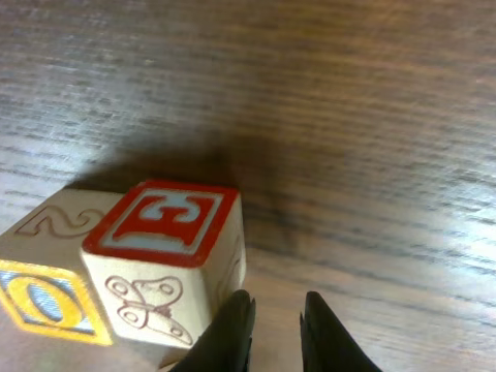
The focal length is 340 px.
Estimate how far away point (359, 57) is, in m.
0.069
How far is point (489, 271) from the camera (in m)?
0.092
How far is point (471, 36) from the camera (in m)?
0.063
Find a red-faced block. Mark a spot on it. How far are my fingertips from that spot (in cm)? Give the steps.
Where the fingertips would meet: pixel (274, 308), depth ≈ 9.5 cm
Red-faced block: pixel (164, 252), depth ≈ 7.4 cm
Ahead = object depth - fingertip depth = 7.4 - 9.5 = -2.1 cm
Right of the fingertips ≈ -2.4 cm
Down from the fingertips ≈ -2.0 cm
Distance = sqrt(ahead^2 + right^2 + down^2) = sqrt((-2.1)^2 + (-2.4)^2 + (-2.0)^2) = 3.8 cm
